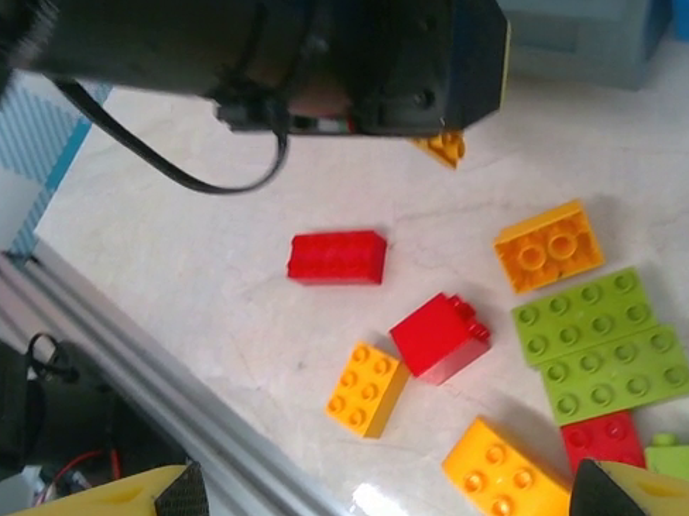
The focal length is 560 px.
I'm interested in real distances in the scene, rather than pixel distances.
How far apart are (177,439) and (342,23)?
1.112 ft

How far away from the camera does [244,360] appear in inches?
15.57

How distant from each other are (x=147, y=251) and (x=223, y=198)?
0.300ft

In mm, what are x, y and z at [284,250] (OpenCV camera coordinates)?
(-43, -5, 409)

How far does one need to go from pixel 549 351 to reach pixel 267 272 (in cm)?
21.7

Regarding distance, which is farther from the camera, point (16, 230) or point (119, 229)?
point (16, 230)

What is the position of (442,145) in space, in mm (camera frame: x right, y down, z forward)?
(45, -51, 251)

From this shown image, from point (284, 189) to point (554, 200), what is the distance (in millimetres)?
204

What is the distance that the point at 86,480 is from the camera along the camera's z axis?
42.5 centimetres

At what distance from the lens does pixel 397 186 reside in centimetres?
37.1

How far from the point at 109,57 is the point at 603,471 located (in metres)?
0.129

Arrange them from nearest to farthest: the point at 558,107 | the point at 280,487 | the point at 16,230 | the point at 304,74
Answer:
the point at 304,74, the point at 558,107, the point at 280,487, the point at 16,230

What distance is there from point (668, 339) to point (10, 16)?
0.259 m

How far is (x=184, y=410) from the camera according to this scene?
415mm

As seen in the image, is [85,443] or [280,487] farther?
[85,443]

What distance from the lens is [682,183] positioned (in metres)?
0.274

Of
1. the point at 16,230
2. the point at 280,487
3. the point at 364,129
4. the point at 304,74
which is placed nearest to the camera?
the point at 304,74

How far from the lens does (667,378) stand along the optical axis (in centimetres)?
23.3

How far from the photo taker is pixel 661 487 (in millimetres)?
74

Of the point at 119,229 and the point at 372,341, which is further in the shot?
the point at 119,229

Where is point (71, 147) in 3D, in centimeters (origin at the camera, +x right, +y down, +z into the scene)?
(-31.7, -12.8, 67.0)

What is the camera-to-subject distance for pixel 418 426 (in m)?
0.309

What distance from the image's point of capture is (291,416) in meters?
0.358
